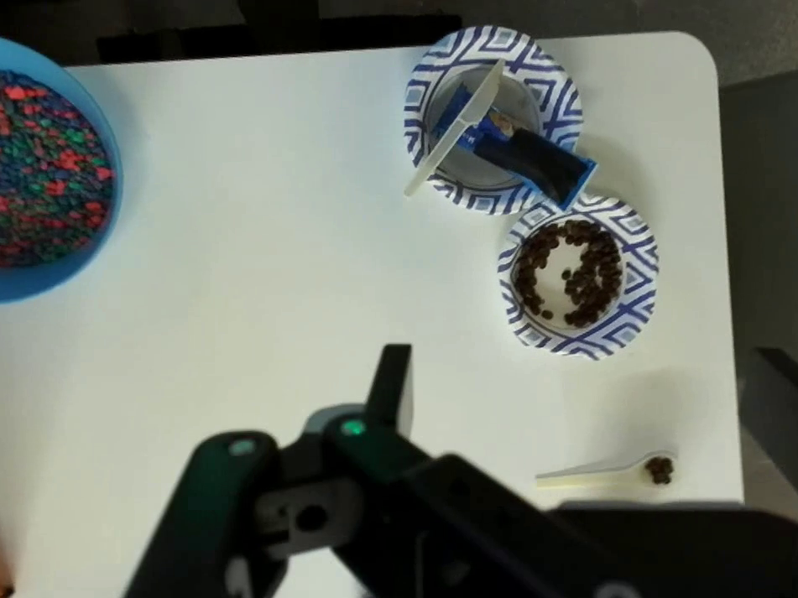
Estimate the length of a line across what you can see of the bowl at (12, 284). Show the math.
Physical span ~ 17.2 cm
Edge pixels: (20, 45), (20, 299)
Span in the image = 299 - 45 = 254 px
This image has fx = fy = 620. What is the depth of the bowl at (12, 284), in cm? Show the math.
Depth = focal length * physical span / span in the image = 620 * 17.2 / 254 = 42.0 cm
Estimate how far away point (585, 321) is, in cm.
54.6
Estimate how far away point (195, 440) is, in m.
0.505
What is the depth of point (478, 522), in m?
0.083
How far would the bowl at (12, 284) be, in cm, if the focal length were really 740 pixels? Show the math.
Depth = focal length * physical span / span in the image = 740 * 17.2 / 254 = 50.1 cm
